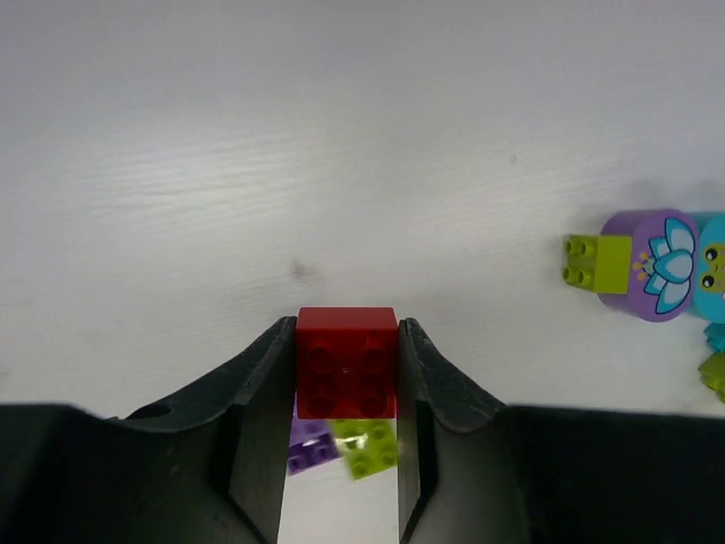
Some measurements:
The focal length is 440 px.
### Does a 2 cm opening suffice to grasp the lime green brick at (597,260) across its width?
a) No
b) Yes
a

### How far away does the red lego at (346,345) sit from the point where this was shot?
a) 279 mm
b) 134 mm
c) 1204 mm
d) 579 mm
b

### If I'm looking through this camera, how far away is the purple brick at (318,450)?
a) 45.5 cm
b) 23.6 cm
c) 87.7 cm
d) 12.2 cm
b

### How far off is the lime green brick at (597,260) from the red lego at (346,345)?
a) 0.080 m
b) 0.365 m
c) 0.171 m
c

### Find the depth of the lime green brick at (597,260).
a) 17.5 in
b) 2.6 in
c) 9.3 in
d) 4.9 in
c

